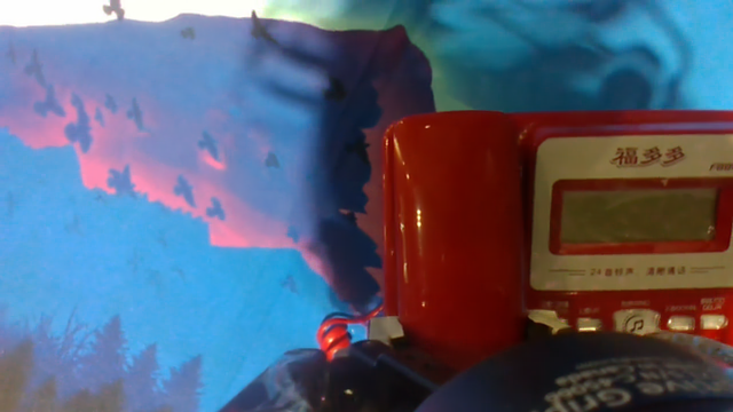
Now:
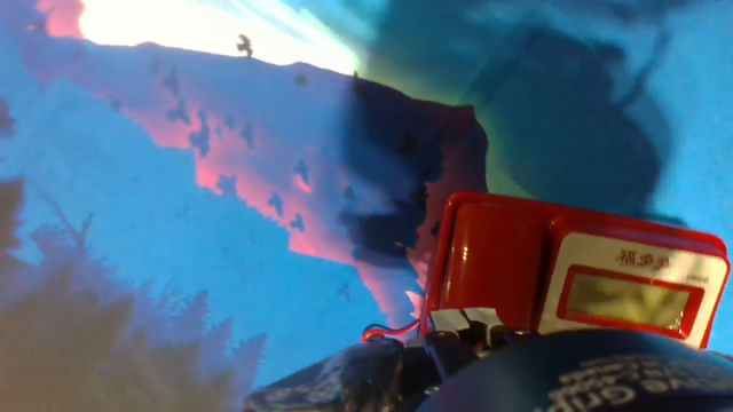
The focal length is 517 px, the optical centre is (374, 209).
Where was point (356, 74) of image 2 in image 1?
[255, 15]
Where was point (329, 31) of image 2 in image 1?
out of view
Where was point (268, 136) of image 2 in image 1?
[160, 111]
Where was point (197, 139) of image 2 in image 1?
[75, 131]
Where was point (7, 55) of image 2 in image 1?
out of view
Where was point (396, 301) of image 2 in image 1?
[355, 281]
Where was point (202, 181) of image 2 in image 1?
[89, 181]
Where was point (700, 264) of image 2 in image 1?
[727, 148]
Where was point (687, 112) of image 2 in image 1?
out of view
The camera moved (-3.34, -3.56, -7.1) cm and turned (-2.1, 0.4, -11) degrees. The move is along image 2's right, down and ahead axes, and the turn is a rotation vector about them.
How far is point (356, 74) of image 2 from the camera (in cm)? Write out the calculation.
Same point in image 1: (255, 15)
Lens distortion: small
Without the rotation = (255, 15) rotated by (2.1, -0.4, 11) degrees = (291, -27)
Shift in y = -27 - 74 = -101 px
Pixels from centre = -27 - 209 = -236 px
Depth = (focal length × move down - pixels from centre × move ahead) / shift = (517 × (-3.56) - (-236) × (-7.1)) / (-101) = (-1840.52 - 1675.6) / (-101) = -3516.12 / (-101) = 34.8 cm
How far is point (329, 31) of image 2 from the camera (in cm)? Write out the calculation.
Same point in image 1: out of view, so can't triangulate
Depth by eye ≈ 35.0 cm
